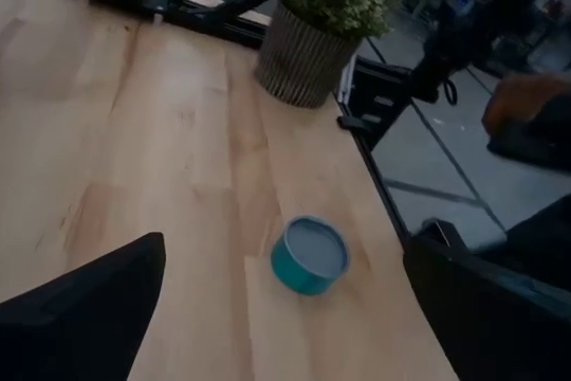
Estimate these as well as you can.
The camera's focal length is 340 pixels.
side offset from the fingertips to the plant pot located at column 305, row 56:
Right: 4.7 centimetres.
shift to point the fingers at the potted plant:
Right: 6.1 centimetres, up: 10.3 centimetres.
the low teal can L/R of the gripper:
Right.
